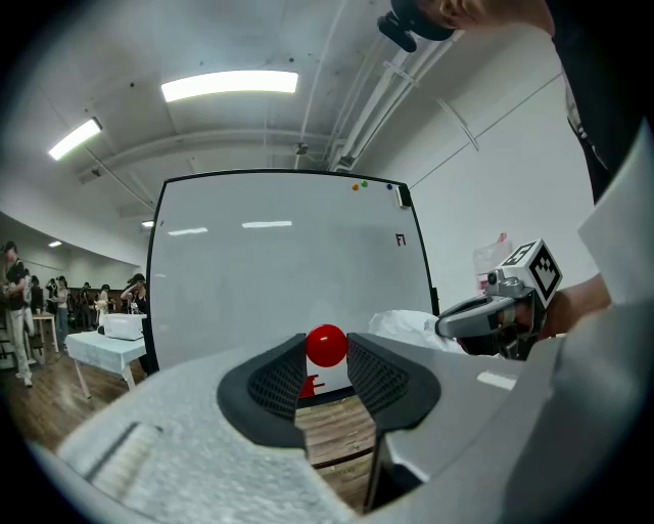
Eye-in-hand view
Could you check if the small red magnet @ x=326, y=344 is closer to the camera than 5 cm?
no

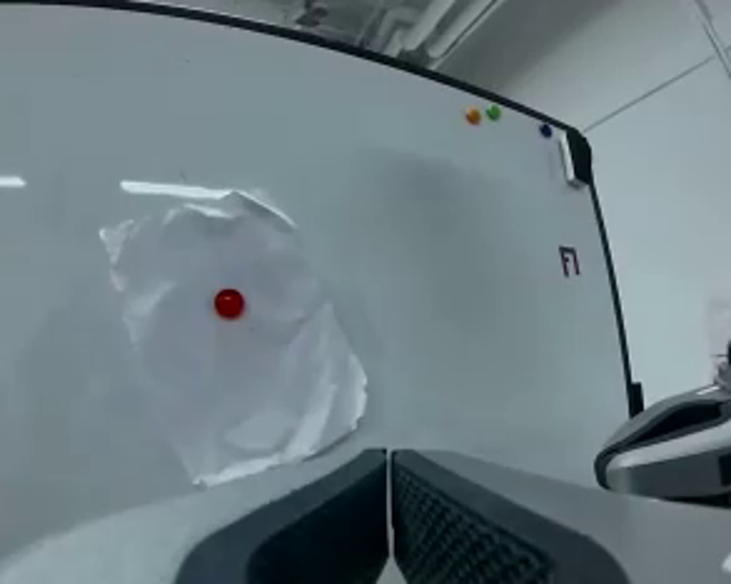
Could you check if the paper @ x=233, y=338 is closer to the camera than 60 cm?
yes

